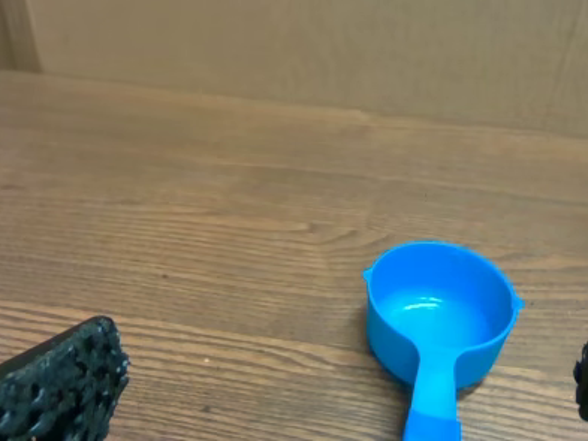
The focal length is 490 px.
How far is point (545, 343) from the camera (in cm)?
31.4
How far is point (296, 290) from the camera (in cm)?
33.5
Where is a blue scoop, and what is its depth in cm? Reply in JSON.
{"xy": [445, 305], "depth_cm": 32.2}
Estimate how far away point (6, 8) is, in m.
0.607
